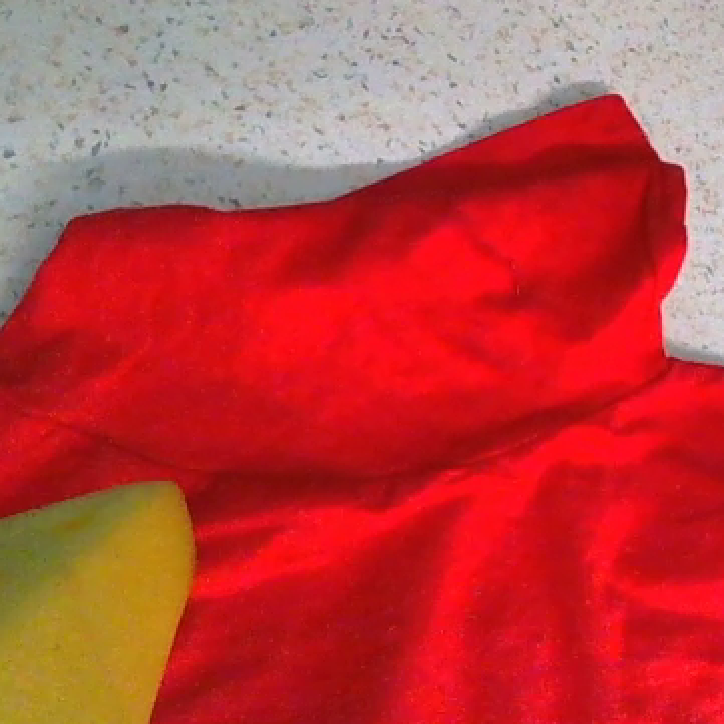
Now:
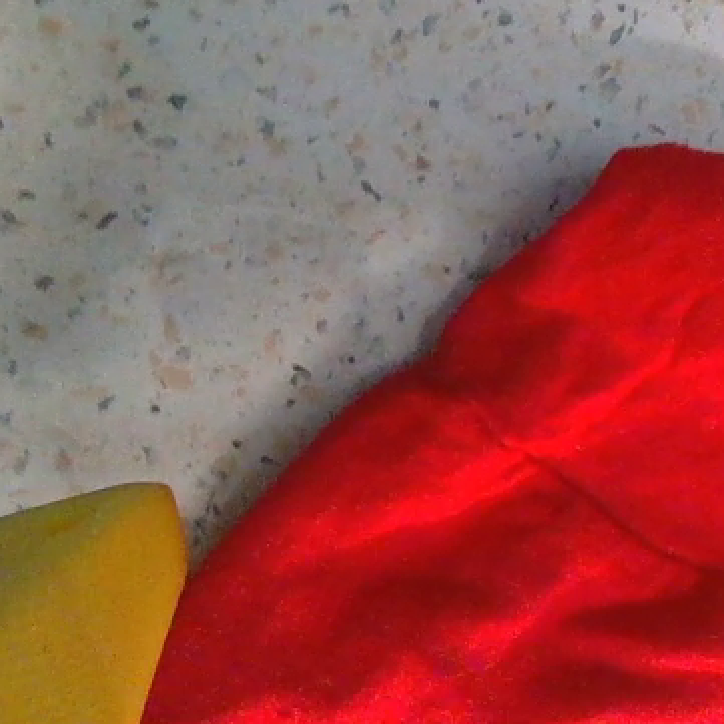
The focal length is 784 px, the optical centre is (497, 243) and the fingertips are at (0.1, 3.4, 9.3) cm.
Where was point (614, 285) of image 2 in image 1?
[96, 302]
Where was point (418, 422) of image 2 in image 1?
out of view
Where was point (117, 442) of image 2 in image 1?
out of view
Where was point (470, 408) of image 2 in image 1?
[4, 400]
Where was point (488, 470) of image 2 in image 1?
[28, 438]
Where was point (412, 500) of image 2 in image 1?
out of view
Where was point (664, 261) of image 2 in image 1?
[129, 280]
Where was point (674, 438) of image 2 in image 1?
[172, 392]
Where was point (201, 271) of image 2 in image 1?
out of view
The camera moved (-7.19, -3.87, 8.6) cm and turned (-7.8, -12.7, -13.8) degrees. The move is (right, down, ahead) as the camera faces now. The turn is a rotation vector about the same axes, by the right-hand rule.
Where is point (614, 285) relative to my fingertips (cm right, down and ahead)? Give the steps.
Match in image 1: (96, 302)
Lens distortion: small
Corrected for the turn = (96, 302) rotated by (7.8, 12.7, 13.8) degrees = (303, 125)
Disparity in x = 303 - 614 = -311 px
Pixels from centre = 303 - 497 = -194 px
Depth = (focal length * move right - pixels from centre * move ahead) / disparity = (784 * (-7.19) - (-194) * 8.6) / (-311) = (-5636.96 - (-1668.4)) / (-311) = -3968.56 / (-311) = 12.8 cm
Right of the camera = (x - centre x) * depth / focal length = (614 - 497) * 12.8 / 784 = 1.9 cm
Down from the camera = (y - centre y) * depth / focal length = (285 - 243) * 12.8 / 784 = 0.7 cm
Offset = (right, down, depth) - fingertips = (1.9, 0.7, 12.8) - (0.1, 3.4, 9.3) = (1.8, -2.7, 3.5) cm
If I closed now, would that point be between the fingertips? no
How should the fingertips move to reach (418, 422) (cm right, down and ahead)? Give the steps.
Match in image 1: out of view, so can't triangulate
Estimated depth ~ 12.0 cm
Right of the camera = (x - centre x) * depth / focal length = (418 - 497) * 12.0 / 784 = -1.2 cm
Down from the camera = (y - centre y) * depth / focal length = (422 - 243) * 12.0 / 784 = 2.7 cm
Offset = (right, down, depth) - fingertips = (-1.2, 2.7, 12.0) - (0.1, 3.4, 9.3) = (-1.3, -0.7, 2.7) cm
If I closed now, would that point be between the fingertips? no
